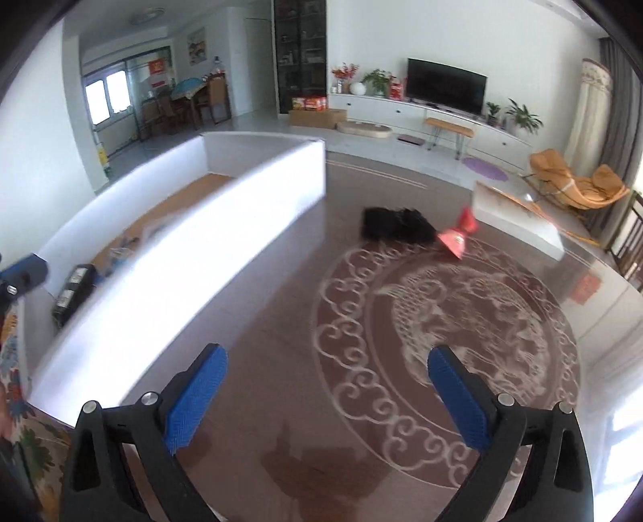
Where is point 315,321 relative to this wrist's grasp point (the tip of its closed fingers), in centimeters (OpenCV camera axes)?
(-1.1, 0.9, 11.7)

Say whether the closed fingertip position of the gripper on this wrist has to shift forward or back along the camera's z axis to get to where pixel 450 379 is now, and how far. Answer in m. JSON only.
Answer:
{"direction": "back", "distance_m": 0.043}

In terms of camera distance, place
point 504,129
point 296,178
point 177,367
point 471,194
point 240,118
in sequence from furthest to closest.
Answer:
point 240,118 > point 504,129 > point 471,194 > point 296,178 > point 177,367

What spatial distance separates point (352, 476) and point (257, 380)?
0.12 meters

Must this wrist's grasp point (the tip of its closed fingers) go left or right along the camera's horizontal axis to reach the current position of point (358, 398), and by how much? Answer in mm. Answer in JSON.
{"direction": "right", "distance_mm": 27}

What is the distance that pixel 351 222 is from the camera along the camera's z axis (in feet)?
1.17

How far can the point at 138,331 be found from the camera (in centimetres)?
18.2

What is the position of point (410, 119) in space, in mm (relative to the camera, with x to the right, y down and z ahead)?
(916, -1700, 2193)

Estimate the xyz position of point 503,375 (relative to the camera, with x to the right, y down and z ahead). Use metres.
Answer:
(0.182, 0.102, 0.191)

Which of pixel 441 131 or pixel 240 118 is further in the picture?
pixel 240 118

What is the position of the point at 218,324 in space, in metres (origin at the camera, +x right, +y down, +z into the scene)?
(-0.113, 0.051, 0.243)

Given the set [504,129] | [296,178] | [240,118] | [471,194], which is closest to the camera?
[296,178]

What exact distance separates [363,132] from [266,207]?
8.044 ft

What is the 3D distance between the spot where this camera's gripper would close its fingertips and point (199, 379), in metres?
0.07

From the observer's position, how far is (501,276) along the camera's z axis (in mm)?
283

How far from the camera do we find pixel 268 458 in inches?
6.12

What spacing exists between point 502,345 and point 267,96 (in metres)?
5.08

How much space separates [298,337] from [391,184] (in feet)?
1.16

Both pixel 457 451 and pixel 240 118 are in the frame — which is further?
pixel 240 118

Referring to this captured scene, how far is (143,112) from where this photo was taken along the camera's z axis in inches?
123.41

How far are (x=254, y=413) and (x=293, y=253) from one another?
0.20 meters

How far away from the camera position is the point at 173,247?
19.4cm

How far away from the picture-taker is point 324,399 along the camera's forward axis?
0.19 m

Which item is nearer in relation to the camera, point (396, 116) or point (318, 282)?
point (318, 282)

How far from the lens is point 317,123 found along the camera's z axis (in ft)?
8.18

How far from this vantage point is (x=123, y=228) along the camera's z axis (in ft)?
1.16

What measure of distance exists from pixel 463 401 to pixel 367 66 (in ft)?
10.68
